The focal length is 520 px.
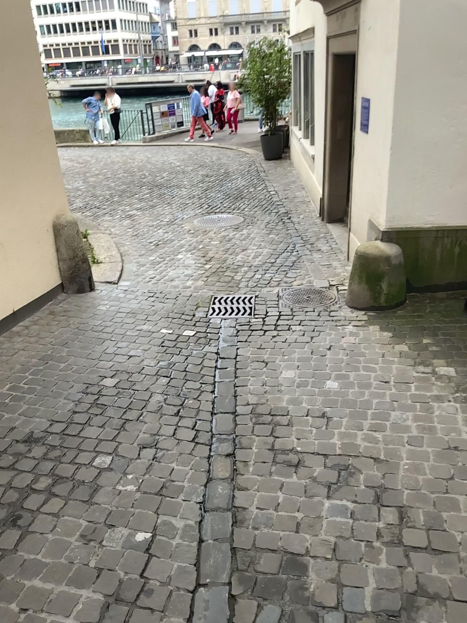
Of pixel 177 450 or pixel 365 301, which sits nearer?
pixel 177 450

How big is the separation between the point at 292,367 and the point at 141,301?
1.70 metres

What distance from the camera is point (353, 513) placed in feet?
6.78

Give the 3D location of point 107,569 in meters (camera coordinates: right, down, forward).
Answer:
(-0.46, 0.96, 1.89)

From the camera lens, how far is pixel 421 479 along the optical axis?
2217 mm

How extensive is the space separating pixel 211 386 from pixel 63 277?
210 cm

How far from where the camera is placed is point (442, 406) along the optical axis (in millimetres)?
2719

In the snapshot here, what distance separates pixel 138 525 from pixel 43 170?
122 inches

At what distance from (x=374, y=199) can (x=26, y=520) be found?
3.64 metres

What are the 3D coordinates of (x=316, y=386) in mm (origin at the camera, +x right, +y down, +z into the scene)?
(490, 481, 3033)

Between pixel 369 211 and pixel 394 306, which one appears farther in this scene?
pixel 369 211

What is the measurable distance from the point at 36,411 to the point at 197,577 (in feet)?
4.71

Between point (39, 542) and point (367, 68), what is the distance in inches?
168

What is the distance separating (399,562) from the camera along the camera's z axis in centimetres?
184

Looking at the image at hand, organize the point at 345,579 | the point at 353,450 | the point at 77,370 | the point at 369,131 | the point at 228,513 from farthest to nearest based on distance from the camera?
the point at 369,131, the point at 77,370, the point at 353,450, the point at 228,513, the point at 345,579

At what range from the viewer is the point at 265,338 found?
12.3 ft

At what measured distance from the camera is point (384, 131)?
4.05 meters

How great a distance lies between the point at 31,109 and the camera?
3932mm

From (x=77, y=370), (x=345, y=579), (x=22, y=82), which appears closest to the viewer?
(x=345, y=579)

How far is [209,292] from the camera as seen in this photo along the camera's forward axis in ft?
15.3

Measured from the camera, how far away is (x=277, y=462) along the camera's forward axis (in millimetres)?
2424

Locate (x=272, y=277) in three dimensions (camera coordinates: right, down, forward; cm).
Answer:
(38, -26, 498)

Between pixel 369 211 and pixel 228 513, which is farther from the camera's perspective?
pixel 369 211
